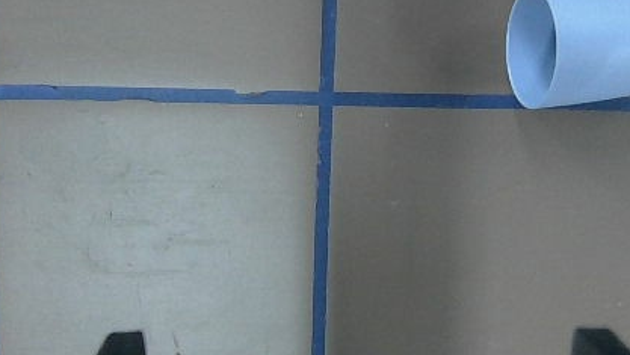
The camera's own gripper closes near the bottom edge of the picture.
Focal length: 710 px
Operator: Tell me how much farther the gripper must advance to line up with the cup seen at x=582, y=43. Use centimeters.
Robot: Roughly 28.2 cm
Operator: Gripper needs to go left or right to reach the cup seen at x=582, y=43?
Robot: Right
